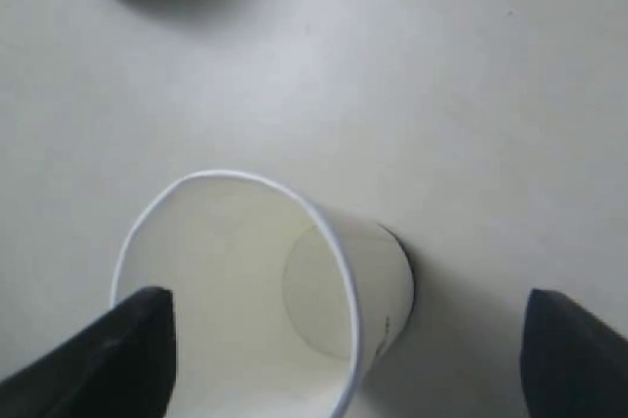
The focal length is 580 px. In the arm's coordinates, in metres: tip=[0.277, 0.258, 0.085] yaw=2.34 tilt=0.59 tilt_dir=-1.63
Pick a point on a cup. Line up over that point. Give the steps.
Cup: pixel (291, 287)
Where the gripper would land: (385, 314)
Gap right in the picture ≈ -0.064 m
Gap up in the picture ≈ -0.006 m (as if seen from straight overhead; perspective puts the point's pixel above the landing spot)
Picture right, in the arm's axes = (cos(yaw), sin(yaw)) = (cos(2.34), sin(2.34)) = (-0.696, 0.718)
Picture up, in the arm's axes = (-sin(yaw), cos(yaw)) = (-0.718, -0.696)
Move = gap right × picture right + gap up × picture up = -0.064 × (-0.696, 0.718) + (-0.006) × (-0.718, -0.696) = (0.049, -0.042) m
New position = tip + move = (0.277, 0.258) + (0.049, -0.042) = (0.326, 0.216) m
Distance to move = √(0.049² + (-0.042)²) = 0.065 m
Lined up to begin with (within 0.02 m)? 0.065 ≥ 0.02, so no
